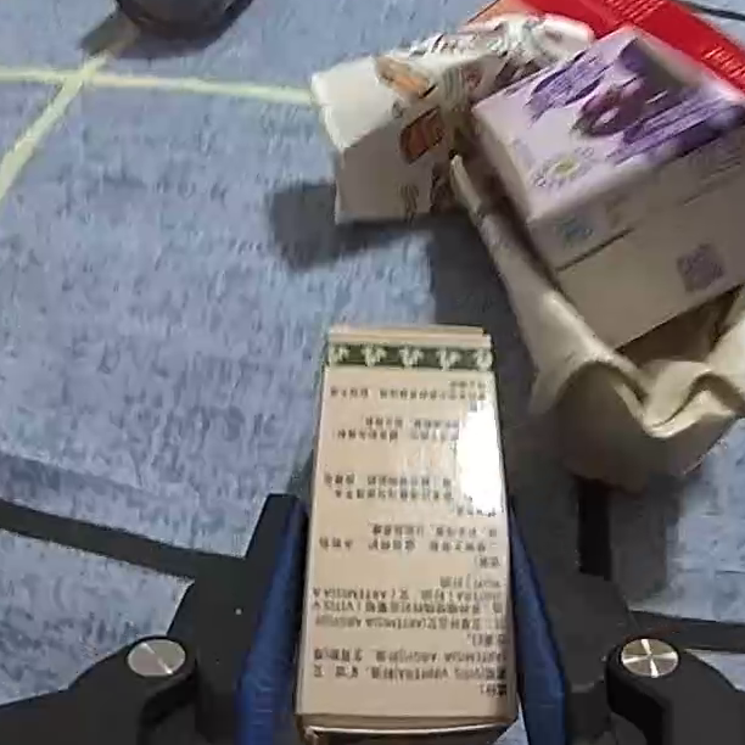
the small carton aperture needed (centimetres) ... 2.8
